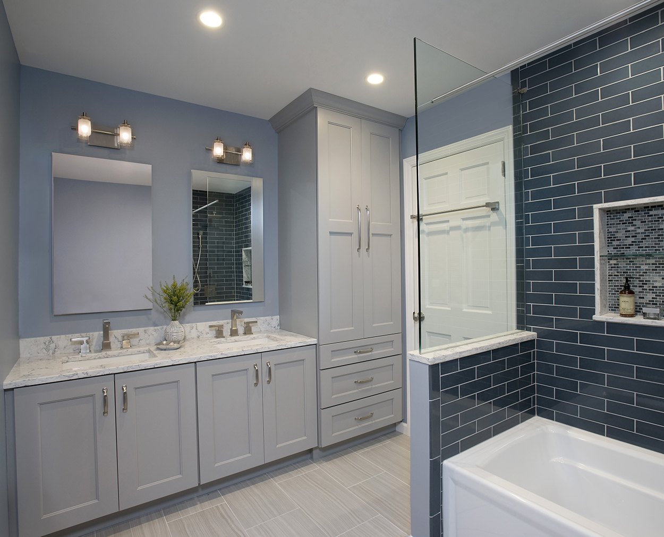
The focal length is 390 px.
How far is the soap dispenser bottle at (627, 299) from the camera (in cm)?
198.0
